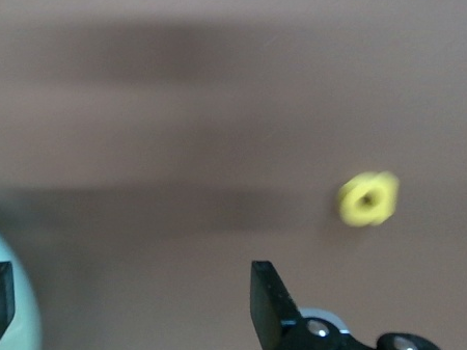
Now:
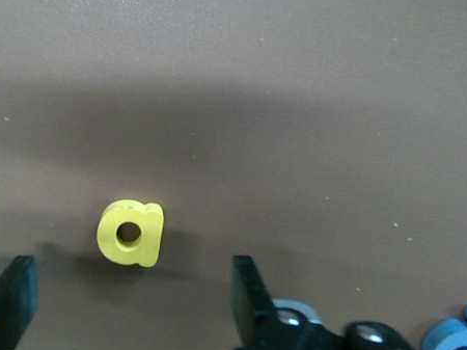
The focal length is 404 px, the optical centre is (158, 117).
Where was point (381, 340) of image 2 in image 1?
on the gripper
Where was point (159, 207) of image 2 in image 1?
[391, 173]
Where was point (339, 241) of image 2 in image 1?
out of view
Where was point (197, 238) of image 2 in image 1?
[418, 190]
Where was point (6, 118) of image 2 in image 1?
[274, 130]
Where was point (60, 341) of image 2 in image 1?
[318, 276]
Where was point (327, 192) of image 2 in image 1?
out of view
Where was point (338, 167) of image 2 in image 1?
out of view
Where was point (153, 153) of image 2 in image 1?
[384, 135]
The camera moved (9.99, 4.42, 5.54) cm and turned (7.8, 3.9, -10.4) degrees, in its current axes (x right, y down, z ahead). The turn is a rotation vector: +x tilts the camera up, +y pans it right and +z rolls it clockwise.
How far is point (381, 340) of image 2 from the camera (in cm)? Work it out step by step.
Match in image 1: it moves with the camera, so can't triangulate
Depth ≈ 9.7 cm
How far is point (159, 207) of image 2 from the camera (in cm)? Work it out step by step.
Match in image 1: (391, 173)
Lens distortion: small
With the camera's turn undone = (391, 173) rotated by (-7.8, -3.9, 10.4) degrees = (344, 266)
Parallax in x = 344 - 159 = 185 px
Pixels from centre = 344 - 158 = 186 px
Depth = (focal length · move right - pixels from centre · move ahead) / parallax = (404 · 9.99 - 186 · 5.54) / 185 = (4035.96 - 1030.44) / 185 = 3005.52 / 185 = 16.2 cm
